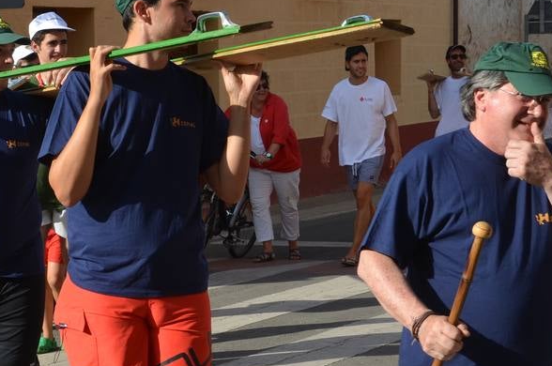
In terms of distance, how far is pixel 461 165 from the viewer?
3.51 metres

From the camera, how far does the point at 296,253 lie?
11.9 metres

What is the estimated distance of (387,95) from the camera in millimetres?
11256

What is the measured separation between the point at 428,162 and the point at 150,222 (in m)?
0.89

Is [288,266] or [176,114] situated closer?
[176,114]

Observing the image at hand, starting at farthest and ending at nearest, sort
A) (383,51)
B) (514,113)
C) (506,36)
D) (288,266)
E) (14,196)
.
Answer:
(506,36) → (383,51) → (288,266) → (14,196) → (514,113)

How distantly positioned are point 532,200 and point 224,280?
24.1ft

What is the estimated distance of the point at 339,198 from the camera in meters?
17.3

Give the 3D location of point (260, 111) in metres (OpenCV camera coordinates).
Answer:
(-0.14, -0.63, 11.82)

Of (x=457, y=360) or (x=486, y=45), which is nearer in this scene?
(x=457, y=360)

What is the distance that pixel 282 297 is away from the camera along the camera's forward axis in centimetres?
970

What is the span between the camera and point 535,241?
11.5 ft

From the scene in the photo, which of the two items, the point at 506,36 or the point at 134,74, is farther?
the point at 506,36

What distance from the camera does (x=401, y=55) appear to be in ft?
66.9

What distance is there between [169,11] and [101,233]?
0.69 meters

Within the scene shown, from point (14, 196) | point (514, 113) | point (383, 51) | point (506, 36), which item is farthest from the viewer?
point (506, 36)

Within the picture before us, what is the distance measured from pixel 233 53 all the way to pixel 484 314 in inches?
43.9

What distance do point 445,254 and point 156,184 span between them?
94 cm

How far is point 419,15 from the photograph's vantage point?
69.1 feet

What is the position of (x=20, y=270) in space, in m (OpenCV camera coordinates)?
(-0.93, 0.32, 4.86)

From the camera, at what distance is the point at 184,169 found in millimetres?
4054

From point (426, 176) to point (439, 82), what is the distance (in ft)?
28.2

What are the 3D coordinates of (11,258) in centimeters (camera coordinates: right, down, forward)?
(-96, 27, 484)
